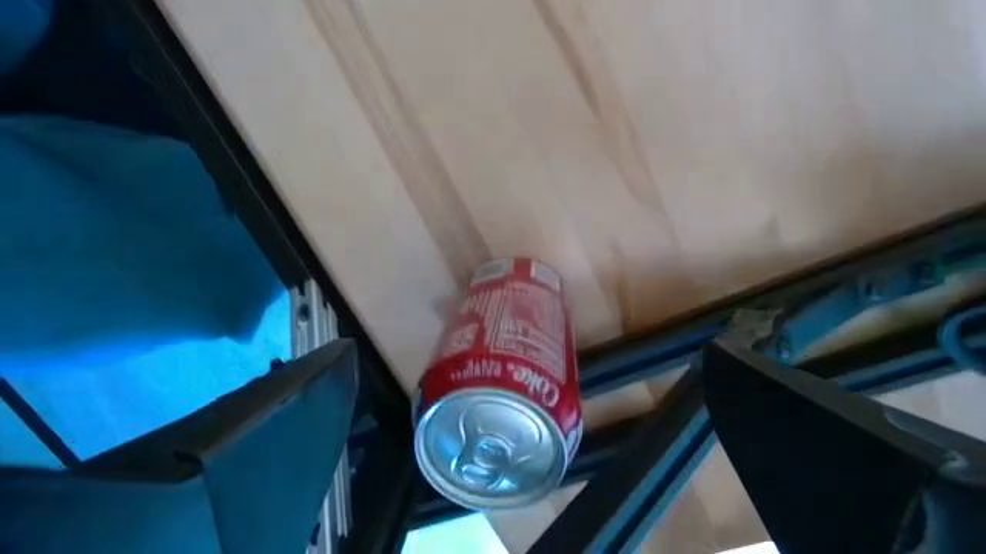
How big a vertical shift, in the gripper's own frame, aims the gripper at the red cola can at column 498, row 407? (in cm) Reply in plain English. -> The end-effector-frame vertical offset from the gripper line to the red cola can at column 498, row 407 comes out to 5 cm down.
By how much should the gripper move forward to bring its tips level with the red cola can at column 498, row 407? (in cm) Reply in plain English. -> Along the gripper's pointing direction, the red cola can at column 498, row 407 lies ahead of the fingertips by 6 cm.
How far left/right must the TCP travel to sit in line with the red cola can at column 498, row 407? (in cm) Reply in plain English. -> The arm's lateral step to align the jaws with the red cola can at column 498, row 407 is 1 cm to the left.
